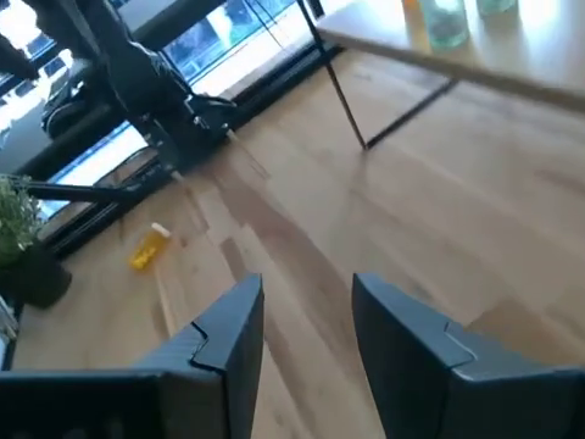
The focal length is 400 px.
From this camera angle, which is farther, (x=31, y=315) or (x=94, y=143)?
(x=94, y=143)

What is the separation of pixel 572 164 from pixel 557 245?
82 millimetres

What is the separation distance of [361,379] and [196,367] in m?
0.256

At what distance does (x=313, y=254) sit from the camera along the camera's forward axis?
1.267ft

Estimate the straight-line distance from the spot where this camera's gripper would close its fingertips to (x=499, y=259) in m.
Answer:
0.242

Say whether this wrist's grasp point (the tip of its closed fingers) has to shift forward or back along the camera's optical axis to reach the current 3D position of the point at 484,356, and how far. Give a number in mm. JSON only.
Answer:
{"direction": "back", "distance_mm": 46}

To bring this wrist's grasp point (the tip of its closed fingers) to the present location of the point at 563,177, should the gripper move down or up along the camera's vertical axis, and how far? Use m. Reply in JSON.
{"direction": "up", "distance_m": 0.052}

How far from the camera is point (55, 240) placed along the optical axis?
634mm

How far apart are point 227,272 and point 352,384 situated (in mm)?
189

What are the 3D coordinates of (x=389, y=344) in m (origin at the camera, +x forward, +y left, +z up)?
(0.081, -0.020, -0.026)

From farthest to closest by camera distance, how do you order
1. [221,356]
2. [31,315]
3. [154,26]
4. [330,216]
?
[154,26] > [31,315] > [330,216] > [221,356]

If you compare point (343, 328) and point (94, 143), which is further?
point (94, 143)

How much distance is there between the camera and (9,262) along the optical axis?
0.466m

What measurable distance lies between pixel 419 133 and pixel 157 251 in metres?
0.349

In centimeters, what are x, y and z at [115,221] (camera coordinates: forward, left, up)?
(62.1, 28.5, -0.3)

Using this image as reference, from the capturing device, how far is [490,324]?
27.3 cm

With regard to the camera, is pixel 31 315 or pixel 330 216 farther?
pixel 31 315

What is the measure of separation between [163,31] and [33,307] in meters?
0.627

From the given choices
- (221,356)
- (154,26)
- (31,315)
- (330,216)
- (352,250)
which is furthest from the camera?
(154,26)

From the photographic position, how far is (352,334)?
312 mm

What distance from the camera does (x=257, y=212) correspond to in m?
0.469

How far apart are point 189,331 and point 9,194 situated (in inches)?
21.25

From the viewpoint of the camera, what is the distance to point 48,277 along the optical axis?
529mm

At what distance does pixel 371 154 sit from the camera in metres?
0.446

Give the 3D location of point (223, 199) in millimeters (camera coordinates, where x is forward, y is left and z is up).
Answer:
(520, 91, 27)

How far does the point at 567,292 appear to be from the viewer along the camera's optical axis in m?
0.266

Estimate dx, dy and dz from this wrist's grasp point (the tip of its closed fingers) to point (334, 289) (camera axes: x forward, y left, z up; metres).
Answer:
(0.238, -0.030, -0.042)
